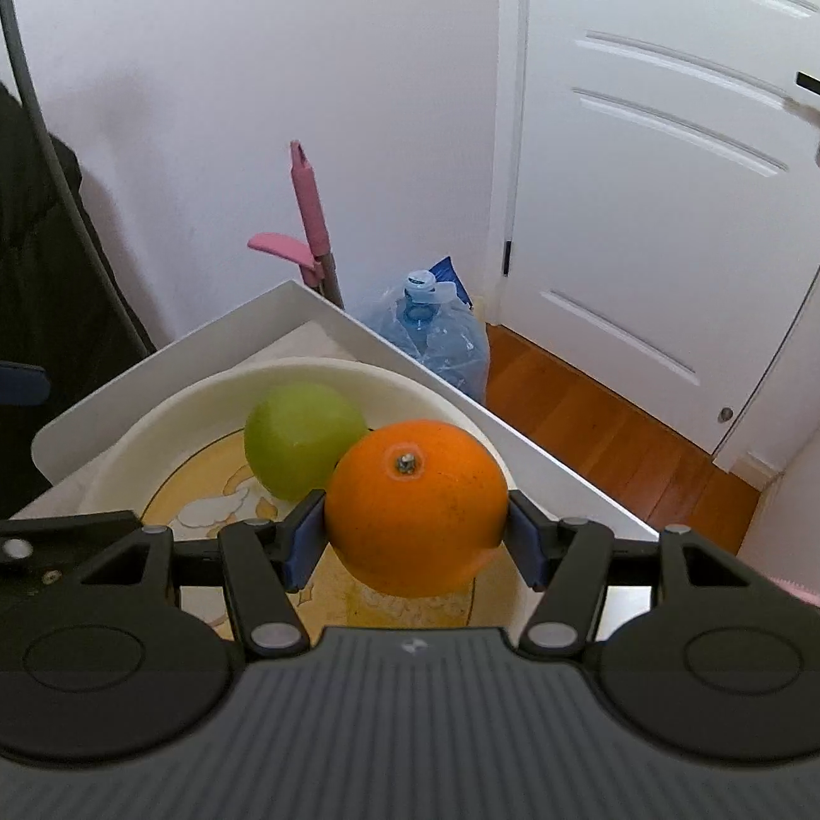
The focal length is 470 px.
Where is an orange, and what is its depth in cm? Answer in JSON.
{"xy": [418, 496], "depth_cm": 11.5}
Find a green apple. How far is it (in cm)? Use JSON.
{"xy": [303, 428], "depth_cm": 18.4}
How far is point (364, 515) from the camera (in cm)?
11.7
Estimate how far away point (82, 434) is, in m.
0.216
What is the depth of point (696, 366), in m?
0.992
